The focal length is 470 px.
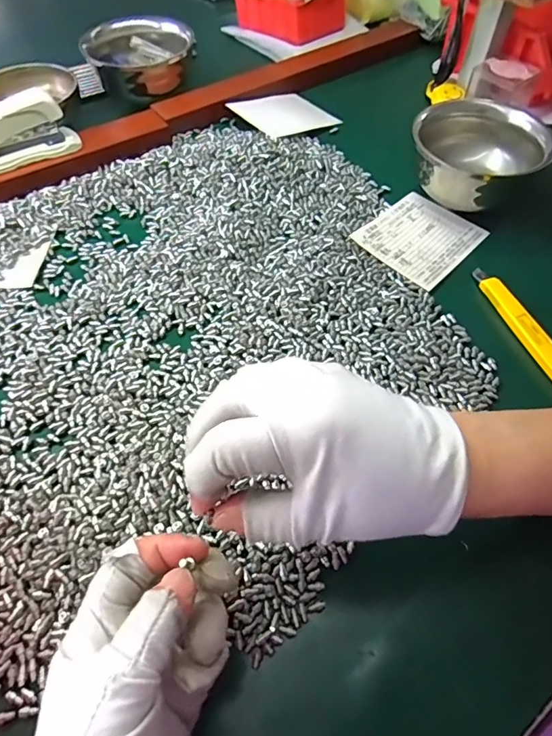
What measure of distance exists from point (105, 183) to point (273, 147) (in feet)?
0.569

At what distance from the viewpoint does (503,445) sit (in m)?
0.214

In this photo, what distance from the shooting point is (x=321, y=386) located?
204mm

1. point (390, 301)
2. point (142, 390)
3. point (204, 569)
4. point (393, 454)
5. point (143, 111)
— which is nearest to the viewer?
point (393, 454)

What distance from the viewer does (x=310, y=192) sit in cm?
46.6

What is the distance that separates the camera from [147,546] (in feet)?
0.738

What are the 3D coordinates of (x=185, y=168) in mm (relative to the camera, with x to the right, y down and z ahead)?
(-91, -204, 475)

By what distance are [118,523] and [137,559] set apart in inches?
2.77

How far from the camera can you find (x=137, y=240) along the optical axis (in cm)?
43.9

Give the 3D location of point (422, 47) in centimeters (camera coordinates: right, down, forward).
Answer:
(20.9, -45.5, 64.5)

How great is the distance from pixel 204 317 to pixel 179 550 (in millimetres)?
208

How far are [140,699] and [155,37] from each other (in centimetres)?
64.1

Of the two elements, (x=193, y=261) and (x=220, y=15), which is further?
(x=220, y=15)

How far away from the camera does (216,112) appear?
53.9cm

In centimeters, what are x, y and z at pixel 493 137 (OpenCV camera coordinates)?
(21.4, -22.7, 44.6)

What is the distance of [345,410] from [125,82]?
531 millimetres

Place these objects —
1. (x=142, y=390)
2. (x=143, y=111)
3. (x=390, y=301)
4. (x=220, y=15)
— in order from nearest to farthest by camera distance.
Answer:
(x=142, y=390), (x=390, y=301), (x=143, y=111), (x=220, y=15)

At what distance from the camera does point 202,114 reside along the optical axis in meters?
0.535

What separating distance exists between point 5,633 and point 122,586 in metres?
0.101

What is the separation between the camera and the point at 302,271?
0.401 meters

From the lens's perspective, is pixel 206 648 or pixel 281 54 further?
pixel 281 54

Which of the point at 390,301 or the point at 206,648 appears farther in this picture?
the point at 390,301

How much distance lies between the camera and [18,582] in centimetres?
27.4
